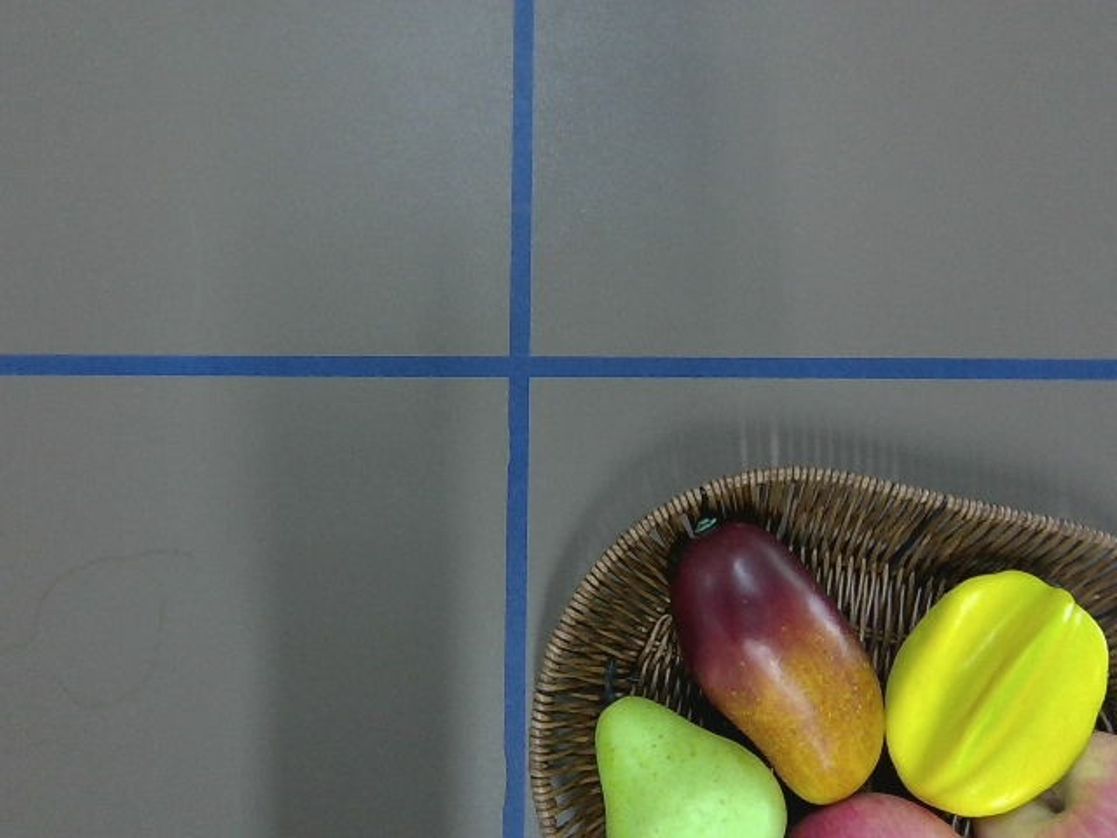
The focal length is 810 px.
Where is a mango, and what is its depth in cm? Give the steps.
Location: (779, 664)
Endpoints: (687, 545), (868, 777)
Span in pixels = √((868 - 687)² + (777 - 545)²) = 294 px
Physical span ≈ 11.6 cm
Distance = focal length · physical span / span in pixels = 810 · 11.6 / 294 = 32.0 cm
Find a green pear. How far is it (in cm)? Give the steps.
Location: (674, 777)
Endpoints: (597, 767), (767, 767)
Span in pixels = 767 - 597 = 170 px
Physical span ≈ 6.9 cm
Distance = focal length · physical span / span in pixels = 810 · 6.9 / 170 = 32.9 cm
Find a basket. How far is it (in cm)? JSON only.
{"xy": [821, 496], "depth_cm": 35.1}
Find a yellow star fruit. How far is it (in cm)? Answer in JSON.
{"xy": [995, 690], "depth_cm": 31.6}
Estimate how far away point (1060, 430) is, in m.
0.388
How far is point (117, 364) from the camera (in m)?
0.393
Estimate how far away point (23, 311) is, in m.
0.395
